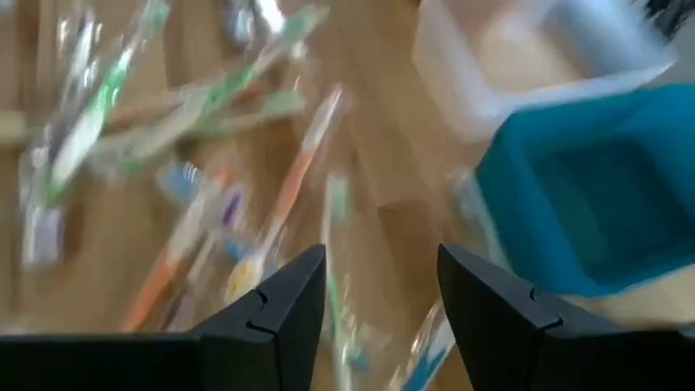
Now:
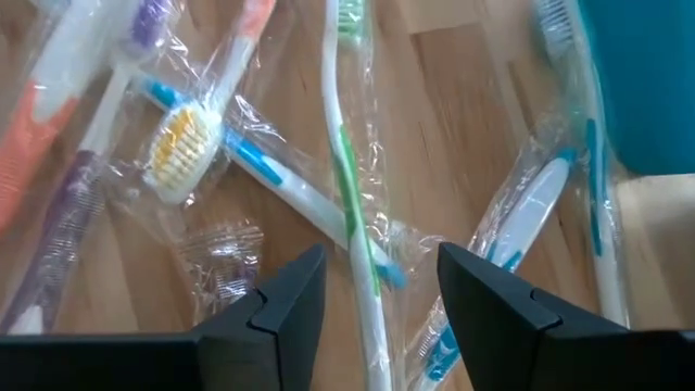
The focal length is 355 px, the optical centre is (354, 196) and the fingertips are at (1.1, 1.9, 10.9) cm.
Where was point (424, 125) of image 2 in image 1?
[385, 268]
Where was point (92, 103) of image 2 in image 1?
[193, 256]
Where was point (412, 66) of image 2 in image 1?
[376, 228]
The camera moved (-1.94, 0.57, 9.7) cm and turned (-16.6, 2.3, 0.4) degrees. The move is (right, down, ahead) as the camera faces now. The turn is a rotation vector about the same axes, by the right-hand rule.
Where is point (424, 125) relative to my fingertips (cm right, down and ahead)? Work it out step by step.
In image 1: (385, 268)
Lens distortion: small
Corrected for the turn = (385, 268) rotated by (16.6, -2.3, -0.4) degrees = (370, 164)
Disparity in x = 370 - 424 = -54 px
Pixels from centre = 370 - 354 = 16 px
Depth = (focal length * move right - pixels from centre * move ahead) / disparity = (355 * (-1.94) - 16 * 9.7) / (-54) = (-688.7 - 155.2) / (-54) = -843.9 / (-54) = 15.6 cm
Right of the camera = (x - centre x) * depth / focal length = (424 - 354) * 15.6 / 355 = 3.1 cm
Down from the camera = (y - centre y) * depth / focal length = (125 - 196) * 15.6 / 355 = -3.1 cm
From the fingertips = (right, down, depth) - fingertips = (3.1, -3.1, 15.6) - (1.1, 1.9, 10.9) = (2.0, -5.0, 4.7) cm
If I closed now, would that point be between the fingertips? no
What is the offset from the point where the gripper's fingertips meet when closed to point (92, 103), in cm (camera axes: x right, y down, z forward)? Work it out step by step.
In image 1: (193, 256)
Lens distortion: small
Corrected for the turn = (193, 256) rotated by (16.6, -2.3, -0.4) degrees = (177, 154)
Disparity in x = 177 - 92 = 85 px
Pixels from centre = 177 - 354 = -177 px
Depth = (focal length * move right - pixels from centre * move ahead) / disparity = (355 * (-1.94) - (-177) * 9.7) / 85 = (-688.7 - (-1716.9)) / 85 = 1028.2 / 85 = 12.1 cm
Right of the camera ≈ -9.1 cm
Down from the camera ≈ -3.2 cm
From the fingertips = (right, down, depth) - fingertips = (-9.1, -3.2, 12.1) - (1.1, 1.9, 10.9) = (-10.2, -5.1, 1.2) cm
If I closed now, would that point be between the fingertips? no
